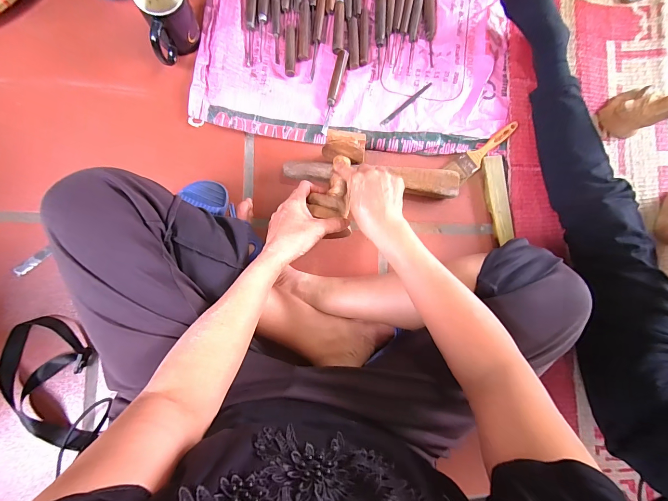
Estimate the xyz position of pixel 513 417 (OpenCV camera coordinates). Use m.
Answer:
(0.158, 0.147, 0.277)

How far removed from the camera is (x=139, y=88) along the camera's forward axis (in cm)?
58.8

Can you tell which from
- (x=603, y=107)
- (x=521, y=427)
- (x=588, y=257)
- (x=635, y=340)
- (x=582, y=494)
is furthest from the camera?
(x=603, y=107)

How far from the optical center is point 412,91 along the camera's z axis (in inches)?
25.03

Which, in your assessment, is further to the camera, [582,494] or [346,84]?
[346,84]

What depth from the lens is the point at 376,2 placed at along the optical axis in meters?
0.633

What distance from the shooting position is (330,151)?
1.861ft

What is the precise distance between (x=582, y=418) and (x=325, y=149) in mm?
738

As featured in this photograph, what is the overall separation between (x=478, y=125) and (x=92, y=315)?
2.349ft

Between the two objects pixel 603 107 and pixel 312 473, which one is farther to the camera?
pixel 603 107

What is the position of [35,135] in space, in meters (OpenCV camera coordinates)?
(-0.531, -0.205, 0.558)

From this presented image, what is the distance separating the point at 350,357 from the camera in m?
0.505

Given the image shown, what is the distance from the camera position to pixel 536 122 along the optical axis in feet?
2.100

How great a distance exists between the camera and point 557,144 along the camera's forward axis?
2.006ft

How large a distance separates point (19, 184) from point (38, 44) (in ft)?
0.850

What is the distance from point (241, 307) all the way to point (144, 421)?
0.150 m

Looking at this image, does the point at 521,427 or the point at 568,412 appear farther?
the point at 568,412

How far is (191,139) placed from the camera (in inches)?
23.23

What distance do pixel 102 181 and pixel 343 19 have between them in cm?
54.5

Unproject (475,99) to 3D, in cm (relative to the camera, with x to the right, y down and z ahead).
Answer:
(28.7, -30.6, 63.7)

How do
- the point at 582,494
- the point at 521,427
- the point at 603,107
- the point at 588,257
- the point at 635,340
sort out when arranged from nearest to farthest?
the point at 582,494, the point at 521,427, the point at 635,340, the point at 588,257, the point at 603,107

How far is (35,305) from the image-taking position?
1.736 feet

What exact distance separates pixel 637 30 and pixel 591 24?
0.382 feet
